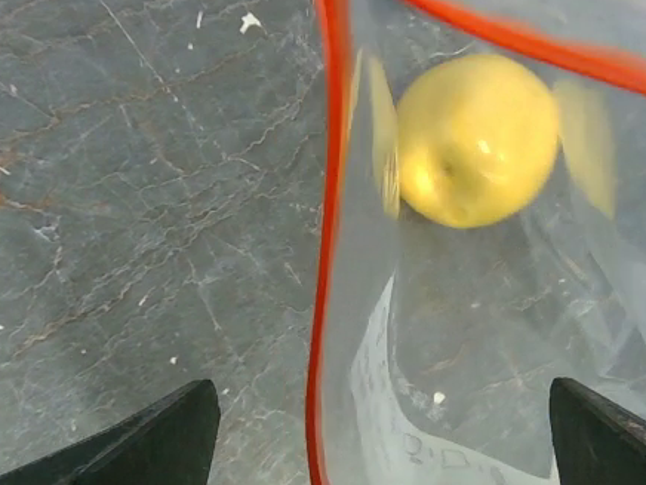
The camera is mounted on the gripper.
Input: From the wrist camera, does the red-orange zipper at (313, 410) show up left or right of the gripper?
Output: left
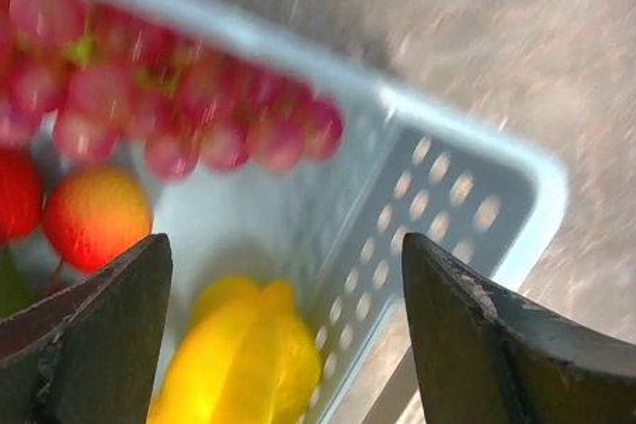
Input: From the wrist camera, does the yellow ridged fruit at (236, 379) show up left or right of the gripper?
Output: left
